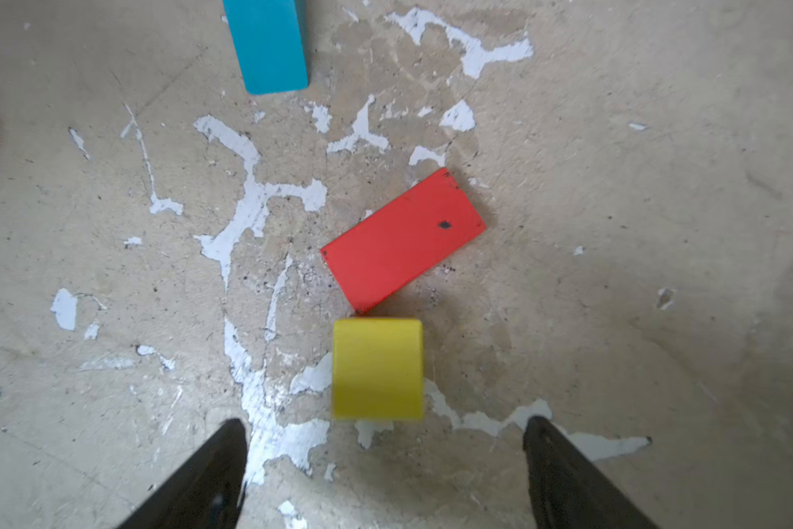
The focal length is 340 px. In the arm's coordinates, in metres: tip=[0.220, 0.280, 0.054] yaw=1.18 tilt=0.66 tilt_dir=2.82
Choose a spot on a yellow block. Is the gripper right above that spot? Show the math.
Yellow block: pixel (378, 368)
Spot straight below the gripper: (382, 419)
Gap right in the picture: about -0.002 m
Gap up in the picture: about 0.014 m
Picture right, in the arm's axes = (cos(yaw), sin(yaw)) = (cos(1.18), sin(1.18)) = (0.381, 0.925)
Picture up, in the arm's axes = (-sin(yaw), cos(yaw)) = (-0.925, 0.381)
Move = gap right * picture right + gap up * picture up = -0.002 * (0.381, 0.925) + 0.014 * (-0.925, 0.381) = (-0.014, 0.003) m
New position = tip + move = (0.220, 0.280) + (-0.014, 0.003) = (0.206, 0.283) m
Length of the move = sqrt((-0.014)^2 + 0.003^2) = 0.014 m
Lined up (within 0.02 m)? 0.014 < 0.02, so yes
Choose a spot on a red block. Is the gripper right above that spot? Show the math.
Red block: pixel (403, 239)
Spot straight below the gripper: (382, 419)
Gap right in the picture: about 0.009 m
Gap up in the picture: about 0.058 m
Picture right, in the arm's axes = (cos(yaw), sin(yaw)) = (cos(1.18), sin(1.18)) = (0.381, 0.925)
Picture up, in the arm's axes = (-sin(yaw), cos(yaw)) = (-0.925, 0.381)
Move = gap right * picture right + gap up * picture up = 0.009 * (0.381, 0.925) + 0.058 * (-0.925, 0.381) = (-0.050, 0.030) m
New position = tip + move = (0.220, 0.280) + (-0.050, 0.030) = (0.170, 0.310) m
Length of the move = sqrt((-0.050)^2 + 0.030^2) = 0.058 m
Lined up (within 0.02 m)? 0.058 >= 0.02, so no
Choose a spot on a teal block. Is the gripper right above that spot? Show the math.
Teal block: pixel (266, 33)
Spot straight below the gripper: (382, 419)
Gap right in the picture: about -0.049 m
Gap up in the picture: about 0.142 m
Picture right, in the arm's axes = (cos(yaw), sin(yaw)) = (cos(1.18), sin(1.18)) = (0.381, 0.925)
Picture up, in the arm's axes = (-sin(yaw), cos(yaw)) = (-0.925, 0.381)
Move = gap right * picture right + gap up * picture up = -0.049 * (0.381, 0.925) + 0.142 * (-0.925, 0.381) = (-0.150, 0.009) m
New position = tip + move = (0.220, 0.280) + (-0.150, 0.009) = (0.070, 0.289) m
Length of the move = sqrt((-0.150)^2 + 0.009^2) = 0.150 m
Lined up (within 0.02 m)? 0.150 >= 0.02, so no
